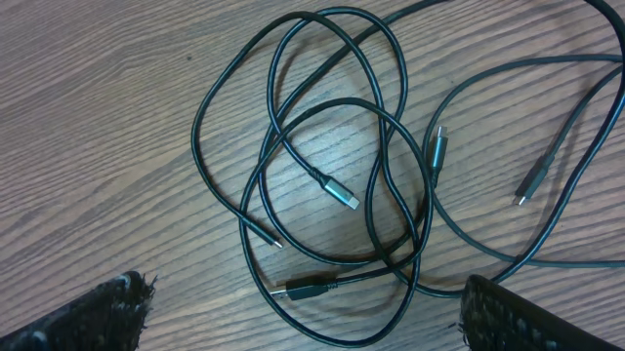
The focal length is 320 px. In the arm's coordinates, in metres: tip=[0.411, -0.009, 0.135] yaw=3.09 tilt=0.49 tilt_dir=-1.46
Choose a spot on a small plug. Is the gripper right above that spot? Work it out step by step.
Small plug: pixel (534, 176)
Going straight down, the gripper lands at: (327, 230)
Error right in the picture ≈ 0.143 m
Error up in the picture ≈ 0.039 m
Picture right, in the arm's axes = (cos(yaw), sin(yaw)) = (cos(3.09), sin(3.09)) = (-0.999, 0.052)
Picture up, in the arm's axes = (-sin(yaw), cos(yaw)) = (-0.052, -0.999)
Move = error right · picture right + error up · picture up = 0.143 · (-0.999, 0.052) + 0.039 · (-0.052, -0.999) = (-0.145, -0.032) m
New position = tip + move = (0.411, -0.009) + (-0.145, -0.032) = (0.266, -0.041) m
Distance to move = √((-0.145)² + (-0.032)²) = 0.148 m
Lined up (within 0.02 m)? 0.148 ≥ 0.02, so no
